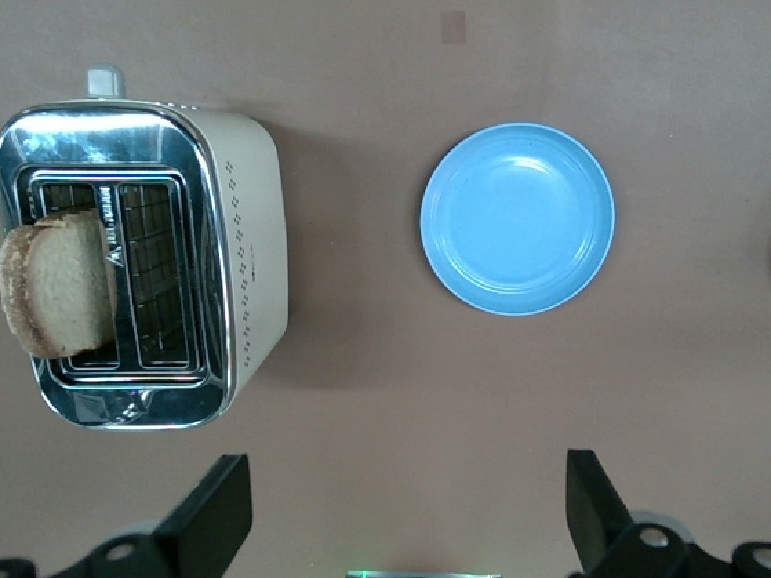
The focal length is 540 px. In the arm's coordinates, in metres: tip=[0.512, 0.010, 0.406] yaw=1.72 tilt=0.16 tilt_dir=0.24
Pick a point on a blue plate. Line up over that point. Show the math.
Blue plate: pixel (519, 218)
Spot straight below the gripper: (429, 230)
Gap right in the picture ≈ 0.093 m
Gap up in the picture ≈ 0.008 m
Picture right, in the arm's axes = (cos(yaw), sin(yaw)) = (cos(1.72), sin(1.72)) = (-0.149, 0.989)
Picture up, in the arm's axes = (-sin(yaw), cos(yaw)) = (-0.989, -0.149)
Move = gap right × picture right + gap up × picture up = 0.093 × (-0.149, 0.989) + 0.008 × (-0.989, -0.149) = (-0.022, 0.091) m
New position = tip + move = (0.512, 0.010) + (-0.022, 0.091) = (0.490, 0.101) m
Length of the move = √((-0.022)² + 0.091²) = 0.094 m
Already lined up (within 0.02 m)? 0.094 ≥ 0.02, so no
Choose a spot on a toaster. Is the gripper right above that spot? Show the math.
Toaster: pixel (145, 265)
Spot straight below the gripper: (429, 230)
Gap right in the picture ≈ -0.216 m
Gap up in the picture ≈ 0.004 m
Picture right, in the arm's axes = (cos(yaw), sin(yaw)) = (cos(1.72), sin(1.72)) = (-0.149, 0.989)
Picture up, in the arm's axes = (-sin(yaw), cos(yaw)) = (-0.989, -0.149)
Move = gap right × picture right + gap up × picture up = -0.216 × (-0.149, 0.989) + 0.004 × (-0.989, -0.149) = (0.028, -0.214) m
New position = tip + move = (0.512, 0.010) + (0.028, -0.214) = (0.540, -0.204) m
Length of the move = √(0.028² + (-0.214)²) = 0.216 m
Lined up (within 0.02 m)? 0.216 ≥ 0.02, so no
